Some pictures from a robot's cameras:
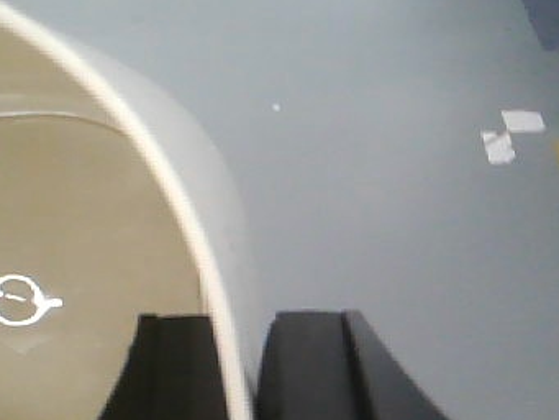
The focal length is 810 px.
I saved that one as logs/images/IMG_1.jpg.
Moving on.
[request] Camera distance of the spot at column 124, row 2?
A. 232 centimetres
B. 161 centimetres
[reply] B.
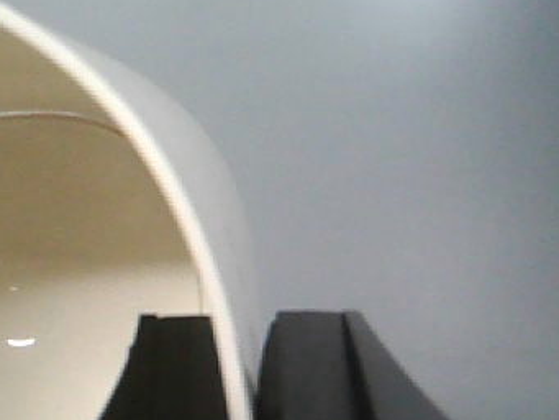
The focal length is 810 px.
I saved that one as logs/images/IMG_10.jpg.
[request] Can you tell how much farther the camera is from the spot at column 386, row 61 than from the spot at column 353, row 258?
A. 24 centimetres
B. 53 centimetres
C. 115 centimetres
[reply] A.
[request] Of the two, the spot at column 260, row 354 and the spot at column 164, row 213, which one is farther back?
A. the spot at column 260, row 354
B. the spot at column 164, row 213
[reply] B.
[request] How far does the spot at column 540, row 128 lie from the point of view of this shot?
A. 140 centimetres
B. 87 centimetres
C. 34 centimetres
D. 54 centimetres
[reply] A.
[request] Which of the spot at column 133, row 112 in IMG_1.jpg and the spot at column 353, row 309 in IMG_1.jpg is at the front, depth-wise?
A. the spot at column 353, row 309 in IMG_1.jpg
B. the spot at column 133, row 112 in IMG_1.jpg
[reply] B.
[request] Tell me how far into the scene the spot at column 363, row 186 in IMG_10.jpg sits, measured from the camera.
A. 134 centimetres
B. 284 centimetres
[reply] A.
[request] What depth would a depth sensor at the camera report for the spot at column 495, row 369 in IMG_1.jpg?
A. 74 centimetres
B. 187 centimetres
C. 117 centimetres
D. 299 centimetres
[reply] C.
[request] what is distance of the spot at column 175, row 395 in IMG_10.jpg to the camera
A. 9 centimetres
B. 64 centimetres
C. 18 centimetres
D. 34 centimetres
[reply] A.
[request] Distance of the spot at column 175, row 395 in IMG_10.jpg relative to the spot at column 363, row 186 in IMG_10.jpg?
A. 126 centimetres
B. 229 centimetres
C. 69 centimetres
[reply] A.
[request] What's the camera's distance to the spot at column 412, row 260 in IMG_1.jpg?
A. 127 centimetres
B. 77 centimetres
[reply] A.
